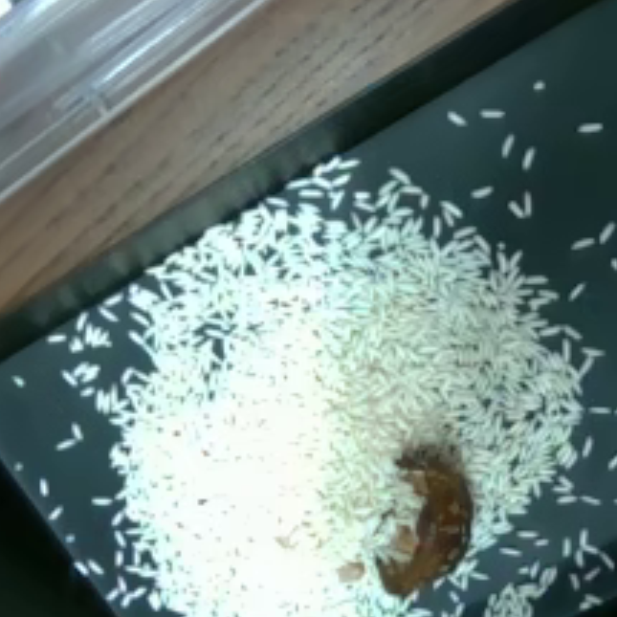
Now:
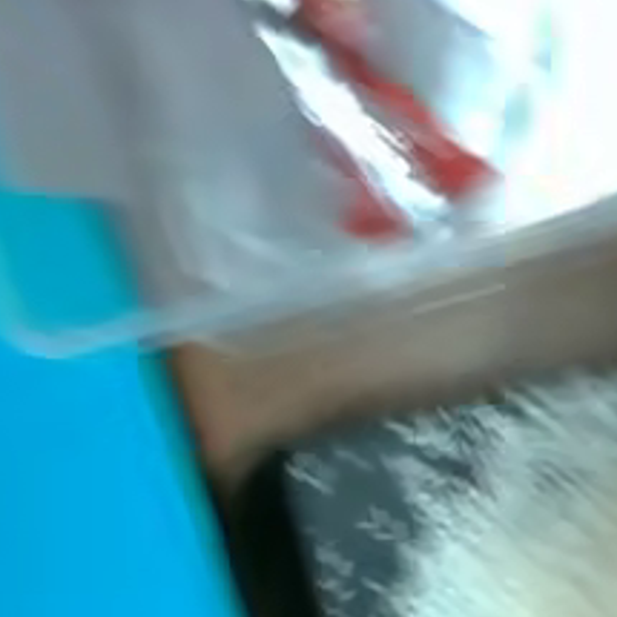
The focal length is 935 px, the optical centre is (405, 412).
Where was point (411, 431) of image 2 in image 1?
[73, 334]
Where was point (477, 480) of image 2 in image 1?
[156, 365]
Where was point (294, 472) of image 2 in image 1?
out of view
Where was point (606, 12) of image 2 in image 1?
out of view
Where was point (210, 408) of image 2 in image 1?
out of view
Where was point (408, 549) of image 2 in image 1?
[112, 455]
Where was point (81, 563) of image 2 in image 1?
out of view
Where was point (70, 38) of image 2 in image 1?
out of view
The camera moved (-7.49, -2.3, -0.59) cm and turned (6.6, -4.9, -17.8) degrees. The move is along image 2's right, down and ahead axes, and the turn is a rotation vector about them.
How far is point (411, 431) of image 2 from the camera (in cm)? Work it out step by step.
In image 1: (73, 334)
Lens distortion: small
Without the rotation = (73, 334) rotated by (-6.6, 4.9, 17.8) degrees = (184, 358)
Shift in x = 184 - 411 = -227 px
Pixels from centre = 184 - 405 = -221 px
Depth = (focal length * move right - pixels from centre * move ahead) / shift = (935 * (-7.49) - (-221) * (-0.59)) / (-227) = (-7003.15 - 130.39) / (-227) = -7133.54 / (-227) = 31.4 cm
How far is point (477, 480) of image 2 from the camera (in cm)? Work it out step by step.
In image 1: (156, 365)
Lens distortion: small
Without the rotation = (156, 365) rotated by (-6.6, 4.9, 17.8) degrees = (249, 411)
Shift in x = 249 - 477 = -228 px
Pixels from centre = 249 - 405 = -156 px
Depth = (focal length * move right - pixels from centre * move ahead) / shift = (935 * (-7.49) - (-156) * (-0.59)) / (-228) = (-7003.15 - 92.04) / (-228) = -7095.19 / (-228) = 31.1 cm
